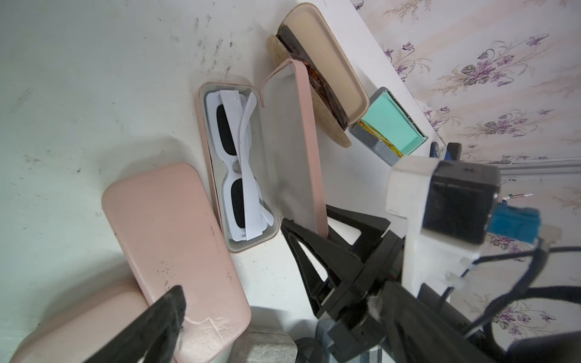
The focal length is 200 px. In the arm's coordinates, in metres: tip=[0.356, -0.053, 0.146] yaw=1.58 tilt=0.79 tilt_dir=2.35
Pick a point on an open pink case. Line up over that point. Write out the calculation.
Open pink case: pixel (252, 244)
Where the gripper would land: (215, 242)
Offset right in the image ≈ 0.046 m
Offset up in the image ≈ -0.011 m
Image right, in the arm's axes = (cos(yaw), sin(yaw)) = (cos(1.58), sin(1.58)) = (-0.009, 1.000)
Image up, in the arm's axes = (-sin(yaw), cos(yaw)) = (-1.000, -0.009)
Move = offset right * image right + offset up * image up = 0.046 * (-0.009, 1.000) + (-0.011) * (-1.000, -0.009) = (0.011, 0.046) m
New position = tip + move = (0.356, -0.053) + (0.011, 0.046) = (0.367, -0.007) m
Length of the move = sqrt(0.011^2 + 0.046^2) = 0.047 m
Lined up before the move (within 0.02 m)? 0.047 >= 0.02, so no
